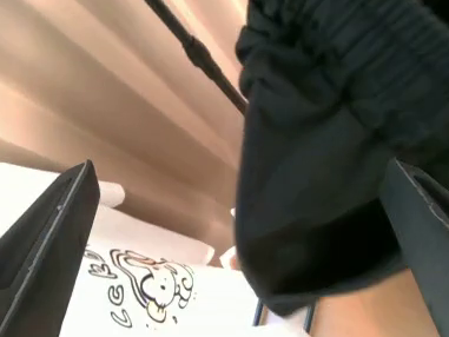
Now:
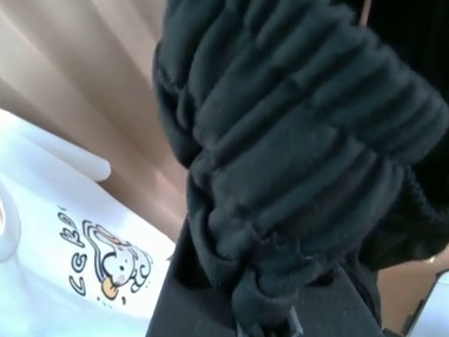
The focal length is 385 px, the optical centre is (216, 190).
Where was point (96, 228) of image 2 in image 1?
[125, 254]
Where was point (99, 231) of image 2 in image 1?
[130, 256]
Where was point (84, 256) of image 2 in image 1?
[120, 287]
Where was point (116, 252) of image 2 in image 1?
[152, 273]
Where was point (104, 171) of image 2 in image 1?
[118, 195]
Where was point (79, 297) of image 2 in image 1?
[126, 330]
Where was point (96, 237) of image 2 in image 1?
[127, 264]
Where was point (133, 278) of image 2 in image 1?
[178, 294]
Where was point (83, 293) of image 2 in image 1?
[129, 326]
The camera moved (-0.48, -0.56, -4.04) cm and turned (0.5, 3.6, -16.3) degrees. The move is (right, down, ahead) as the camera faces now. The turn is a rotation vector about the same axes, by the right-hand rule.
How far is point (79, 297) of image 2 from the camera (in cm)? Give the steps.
Match in image 1: (126, 330)
Lens distortion: small
With the camera's turn undone = (126, 330) rotated by (-0.5, -3.6, 16.3) degrees = (63, 302)
Shift in x = 63 - 79 = -16 px
Pixels from centre = 63 - 216 = -153 px
Depth = (focal length * move right - pixels from centre * move ahead) / shift = (385 * (-0.48) - (-153) * (-4.04)) / (-16) = (-184.8 - 618.12) / (-16) = -802.92 / (-16) = 50.2 cm
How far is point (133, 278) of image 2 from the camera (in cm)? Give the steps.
Match in image 1: (178, 294)
Lens distortion: small
With the camera's turn undone = (178, 294) rotated by (-0.5, -3.6, 16.3) degrees = (125, 280)
Shift in x = 125 - 133 = -8 px, too small to triangulate
Depth ~ 67.0 cm
